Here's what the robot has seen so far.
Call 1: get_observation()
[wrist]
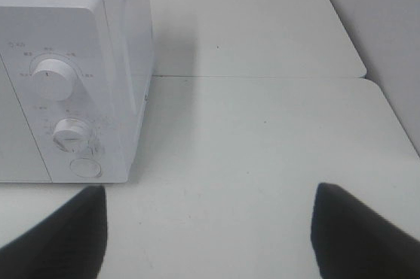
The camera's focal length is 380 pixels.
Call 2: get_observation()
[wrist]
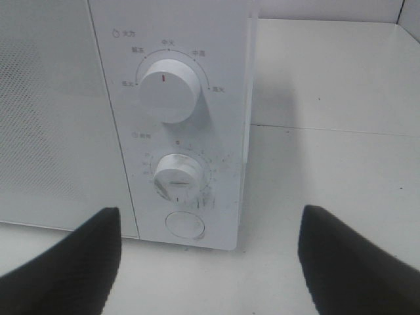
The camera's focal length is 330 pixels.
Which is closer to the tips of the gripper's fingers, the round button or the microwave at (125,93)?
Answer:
the round button
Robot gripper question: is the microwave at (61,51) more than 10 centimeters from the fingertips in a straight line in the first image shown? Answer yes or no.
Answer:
yes
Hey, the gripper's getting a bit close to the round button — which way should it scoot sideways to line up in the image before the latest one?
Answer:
left
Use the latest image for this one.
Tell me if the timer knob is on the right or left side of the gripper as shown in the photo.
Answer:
left
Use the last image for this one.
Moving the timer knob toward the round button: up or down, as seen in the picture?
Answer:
up
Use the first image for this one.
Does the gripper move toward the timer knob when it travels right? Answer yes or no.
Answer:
no
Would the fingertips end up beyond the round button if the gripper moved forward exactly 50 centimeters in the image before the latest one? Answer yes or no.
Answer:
yes
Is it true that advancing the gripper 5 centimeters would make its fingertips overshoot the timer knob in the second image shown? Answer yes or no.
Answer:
no
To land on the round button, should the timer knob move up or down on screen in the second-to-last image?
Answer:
up
